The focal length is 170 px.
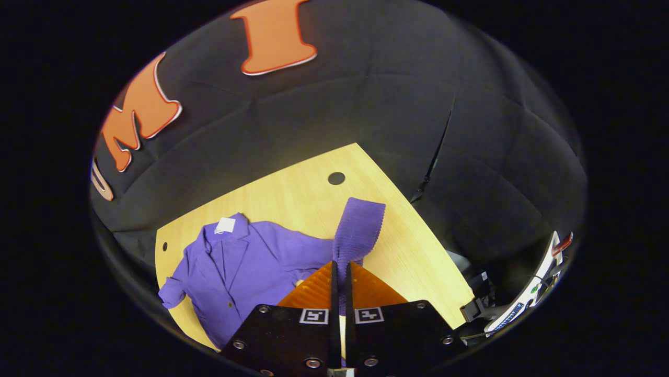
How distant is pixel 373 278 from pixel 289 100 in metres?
0.412

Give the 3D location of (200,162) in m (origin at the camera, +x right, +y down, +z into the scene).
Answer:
(-0.384, -0.099, 0.355)

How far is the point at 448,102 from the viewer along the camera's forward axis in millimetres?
415

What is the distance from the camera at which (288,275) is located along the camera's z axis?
327 millimetres

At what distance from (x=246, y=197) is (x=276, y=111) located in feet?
1.098

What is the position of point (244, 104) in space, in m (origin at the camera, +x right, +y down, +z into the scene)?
(-0.203, -0.224, 0.284)

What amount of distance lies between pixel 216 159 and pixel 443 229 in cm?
119.1

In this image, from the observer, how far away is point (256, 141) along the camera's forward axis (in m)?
0.402

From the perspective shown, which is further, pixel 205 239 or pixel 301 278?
pixel 205 239

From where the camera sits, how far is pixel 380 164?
67.3 centimetres

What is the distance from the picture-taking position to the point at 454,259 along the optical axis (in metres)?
0.835

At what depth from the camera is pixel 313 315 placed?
0.062 m

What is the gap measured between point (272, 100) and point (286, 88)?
45 mm

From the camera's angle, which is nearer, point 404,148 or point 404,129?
point 404,129

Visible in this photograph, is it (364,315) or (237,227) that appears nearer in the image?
(364,315)

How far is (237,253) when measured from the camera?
37.4cm

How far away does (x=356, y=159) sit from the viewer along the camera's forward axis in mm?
552

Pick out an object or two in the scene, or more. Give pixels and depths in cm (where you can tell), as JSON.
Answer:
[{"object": "white label", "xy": [226, 225], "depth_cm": 43.3}, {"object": "cable", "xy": [434, 157]}, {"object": "purple button-up garment", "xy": [235, 272], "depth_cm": 33.5}, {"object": "wooden table", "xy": [292, 193], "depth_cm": 49.2}]
